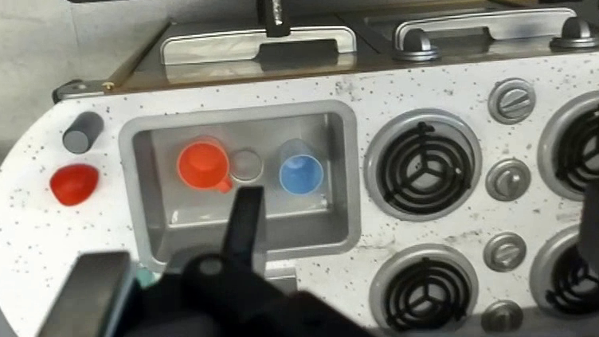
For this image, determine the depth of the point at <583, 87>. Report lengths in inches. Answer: 23.9 inches
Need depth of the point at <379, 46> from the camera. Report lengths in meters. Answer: 0.693 meters
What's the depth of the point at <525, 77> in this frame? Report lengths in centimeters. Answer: 59.8 centimeters
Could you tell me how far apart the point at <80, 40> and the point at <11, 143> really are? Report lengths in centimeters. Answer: 25.8 centimeters
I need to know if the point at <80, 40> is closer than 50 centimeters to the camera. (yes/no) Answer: no
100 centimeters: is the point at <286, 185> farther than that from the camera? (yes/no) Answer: no
